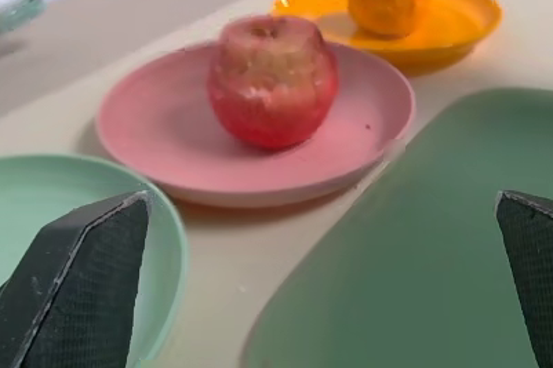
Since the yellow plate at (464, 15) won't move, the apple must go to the right in the image to meet it.
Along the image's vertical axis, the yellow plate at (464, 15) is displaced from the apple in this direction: up.
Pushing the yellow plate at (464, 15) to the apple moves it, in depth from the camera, closer
